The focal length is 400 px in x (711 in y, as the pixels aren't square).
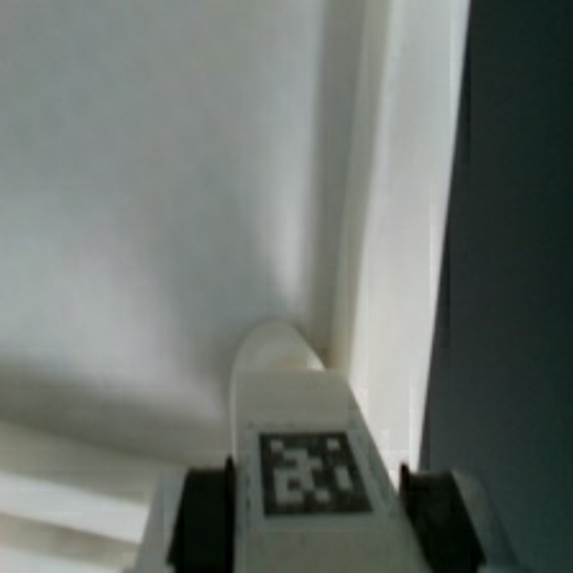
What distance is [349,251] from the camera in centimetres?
14.6

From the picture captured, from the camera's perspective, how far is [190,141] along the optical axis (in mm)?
142

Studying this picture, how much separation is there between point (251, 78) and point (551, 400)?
0.486 ft

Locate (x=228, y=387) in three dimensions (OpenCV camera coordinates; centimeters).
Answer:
(-2.2, 2.2, 14.7)

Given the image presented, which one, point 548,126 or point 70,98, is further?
point 548,126

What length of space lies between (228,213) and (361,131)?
5.2cm

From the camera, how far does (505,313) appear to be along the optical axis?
0.170 m

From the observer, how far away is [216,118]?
0.143m

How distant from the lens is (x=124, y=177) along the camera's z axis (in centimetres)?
13.8

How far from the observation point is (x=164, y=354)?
14.3cm

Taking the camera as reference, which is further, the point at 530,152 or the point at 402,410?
the point at 530,152

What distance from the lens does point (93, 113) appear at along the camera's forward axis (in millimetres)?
136

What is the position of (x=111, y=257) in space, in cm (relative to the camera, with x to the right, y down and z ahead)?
(-6.1, -0.5, 13.8)

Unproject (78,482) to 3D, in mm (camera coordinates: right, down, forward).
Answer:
(-65, 34, 123)

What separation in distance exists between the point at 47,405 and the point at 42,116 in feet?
0.177

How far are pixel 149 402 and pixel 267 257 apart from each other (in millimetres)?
50

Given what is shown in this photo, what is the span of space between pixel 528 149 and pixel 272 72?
0.108m

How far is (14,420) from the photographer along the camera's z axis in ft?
0.442

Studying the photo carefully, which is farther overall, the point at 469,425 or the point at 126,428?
the point at 469,425

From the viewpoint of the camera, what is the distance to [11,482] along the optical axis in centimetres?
11.4

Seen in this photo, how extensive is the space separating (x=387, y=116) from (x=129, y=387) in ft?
0.331
